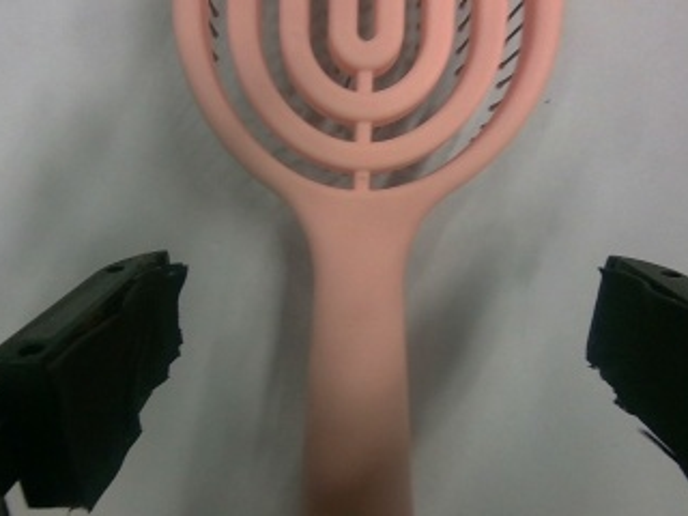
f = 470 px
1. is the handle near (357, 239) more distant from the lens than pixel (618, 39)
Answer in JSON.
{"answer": false}
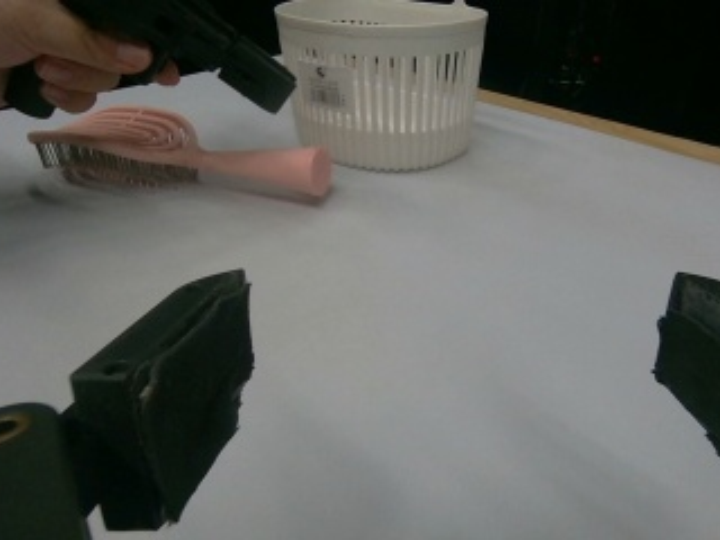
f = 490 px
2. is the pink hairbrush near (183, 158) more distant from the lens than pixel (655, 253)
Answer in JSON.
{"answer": true}
